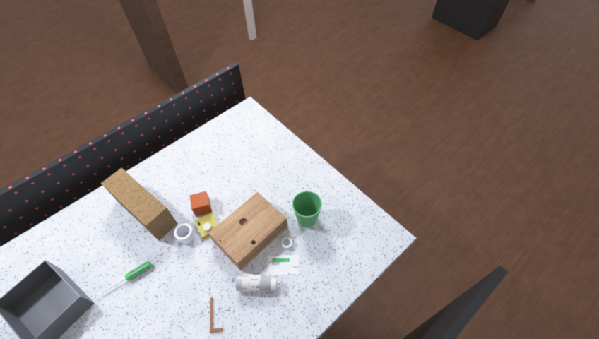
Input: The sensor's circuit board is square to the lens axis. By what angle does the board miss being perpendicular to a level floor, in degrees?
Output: 55 deg
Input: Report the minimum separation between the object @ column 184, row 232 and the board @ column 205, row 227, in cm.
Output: 1.4 cm
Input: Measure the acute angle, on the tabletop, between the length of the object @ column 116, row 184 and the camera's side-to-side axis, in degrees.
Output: 39 deg
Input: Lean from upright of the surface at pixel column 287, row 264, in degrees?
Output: 90 deg
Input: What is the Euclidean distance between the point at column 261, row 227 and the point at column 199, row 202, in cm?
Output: 20.3 cm
